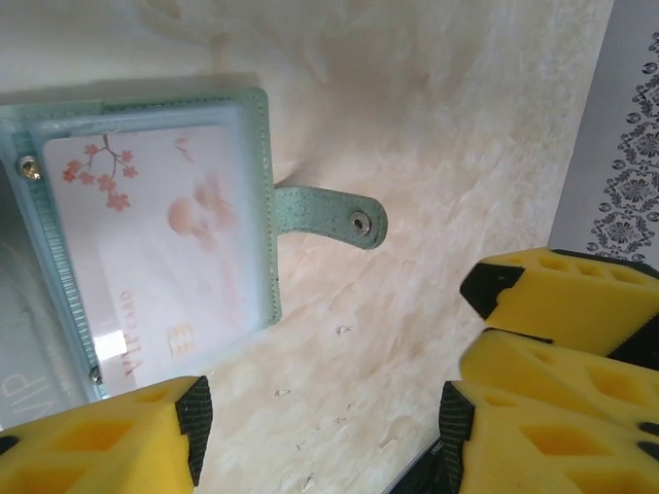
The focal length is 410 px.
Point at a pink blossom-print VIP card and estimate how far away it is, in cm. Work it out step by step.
Pixel: (155, 248)
Opposite edges: (74, 269), (250, 223)
Span in pixels = sqrt((250 - 74)**2 + (269 - 223)**2) = 182 px
True span ~ 6.5 cm
Distance from the camera = focal length * true span / span in pixels = 410 * 6.5 / 182 = 14.6 cm
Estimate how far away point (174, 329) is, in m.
0.151
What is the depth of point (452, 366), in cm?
41.9
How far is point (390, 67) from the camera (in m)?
0.207
